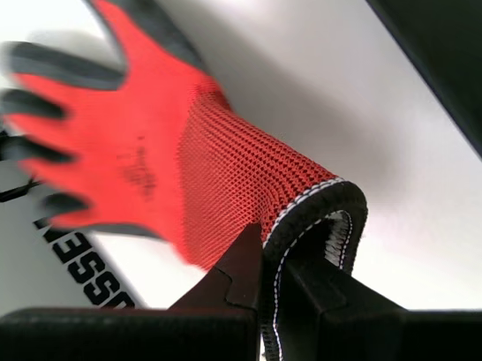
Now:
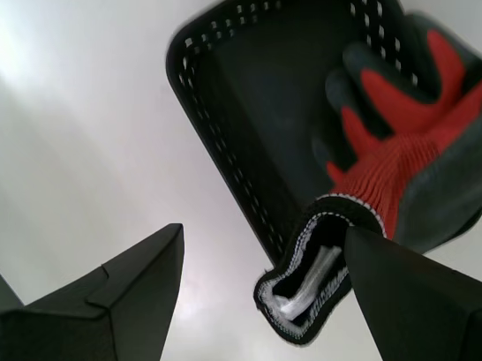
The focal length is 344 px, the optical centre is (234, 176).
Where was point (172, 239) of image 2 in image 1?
on the gripper
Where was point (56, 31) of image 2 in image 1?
out of view
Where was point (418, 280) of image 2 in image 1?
on the gripper
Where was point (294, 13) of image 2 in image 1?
out of view
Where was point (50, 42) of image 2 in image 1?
out of view
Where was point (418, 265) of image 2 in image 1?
on the gripper
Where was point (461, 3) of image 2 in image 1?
out of view
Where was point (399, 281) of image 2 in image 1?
on the gripper
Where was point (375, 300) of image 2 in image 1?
on the gripper
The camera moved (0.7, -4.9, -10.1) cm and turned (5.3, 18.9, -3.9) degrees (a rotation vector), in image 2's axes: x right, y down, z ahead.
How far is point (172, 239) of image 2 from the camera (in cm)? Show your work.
Same point in image 1: it moves with the camera, so can't triangulate
Depth ≈ 9.1 cm
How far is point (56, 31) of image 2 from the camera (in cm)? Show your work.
Same point in image 1: out of view, so can't triangulate
Depth ≈ 27.0 cm
